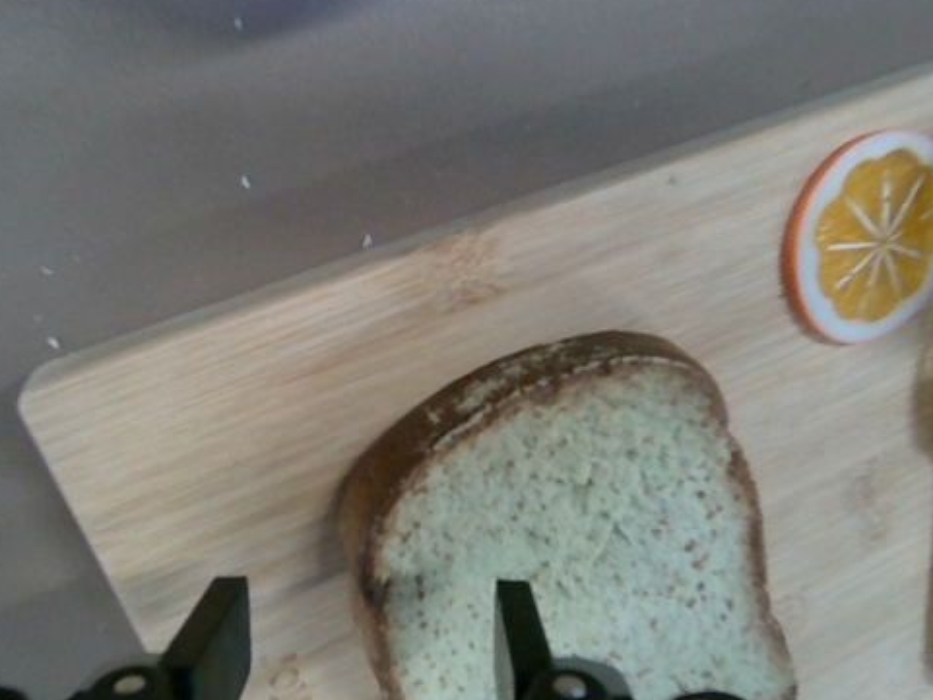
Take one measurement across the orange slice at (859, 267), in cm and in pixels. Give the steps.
Actual size ≈ 5.7 cm
Edges: (835, 341), (905, 133)
Apparent size = √((905 − 835)² + (341 − 133)²) = 219 px
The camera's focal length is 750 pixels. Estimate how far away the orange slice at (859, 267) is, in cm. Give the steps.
Depth = focal length × actual size ÷ apparent size = 750 × 5.7 ÷ 219 = 19.5 cm
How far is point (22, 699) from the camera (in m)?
0.112
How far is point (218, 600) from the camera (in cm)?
14.6
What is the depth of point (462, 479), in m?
0.170
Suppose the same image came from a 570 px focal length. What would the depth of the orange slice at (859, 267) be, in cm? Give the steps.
Depth = focal length × actual size ÷ apparent size = 570 × 5.7 ÷ 219 = 14.8 cm
